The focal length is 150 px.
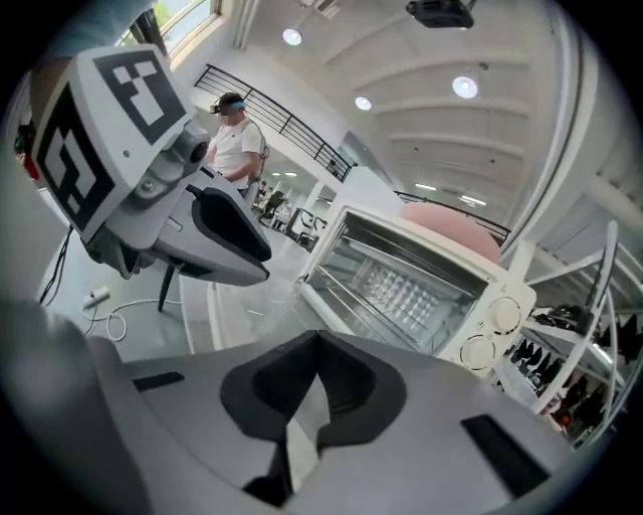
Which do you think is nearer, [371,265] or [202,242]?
[202,242]

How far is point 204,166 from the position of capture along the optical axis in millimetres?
99

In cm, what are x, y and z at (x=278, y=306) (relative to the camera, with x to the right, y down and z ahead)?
(-8.5, 10.3, 29.2)

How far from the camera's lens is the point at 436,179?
16.547 feet

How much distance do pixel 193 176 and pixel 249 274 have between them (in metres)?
0.087

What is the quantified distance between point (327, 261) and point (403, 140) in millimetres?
6873

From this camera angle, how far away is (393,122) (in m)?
4.095

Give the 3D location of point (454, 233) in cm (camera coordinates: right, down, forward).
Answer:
(21.9, -3.5, 19.9)

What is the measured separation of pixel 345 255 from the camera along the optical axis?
0.426 metres

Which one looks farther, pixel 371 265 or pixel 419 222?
pixel 371 265

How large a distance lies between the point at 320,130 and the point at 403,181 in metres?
4.286

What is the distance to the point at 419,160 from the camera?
193.65 inches

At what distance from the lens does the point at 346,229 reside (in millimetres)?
365

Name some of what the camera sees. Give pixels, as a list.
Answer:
- white shirt (235,140)

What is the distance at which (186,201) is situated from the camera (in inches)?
2.98

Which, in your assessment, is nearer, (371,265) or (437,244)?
(437,244)

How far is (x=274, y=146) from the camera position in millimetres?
3981

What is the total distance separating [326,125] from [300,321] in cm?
614.8
